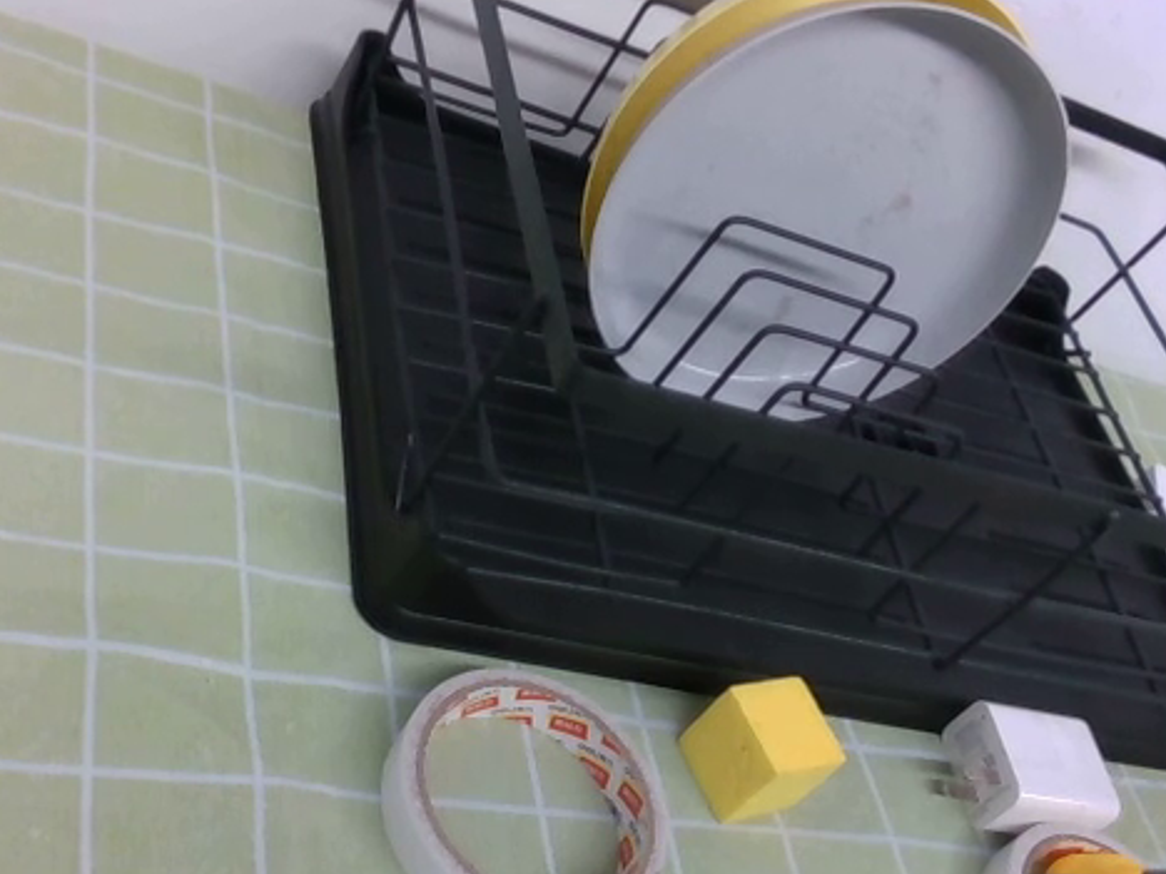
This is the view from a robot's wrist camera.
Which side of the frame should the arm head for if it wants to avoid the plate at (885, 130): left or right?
Left
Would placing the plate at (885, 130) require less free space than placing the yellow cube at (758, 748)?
No
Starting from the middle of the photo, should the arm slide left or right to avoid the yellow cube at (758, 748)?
Left
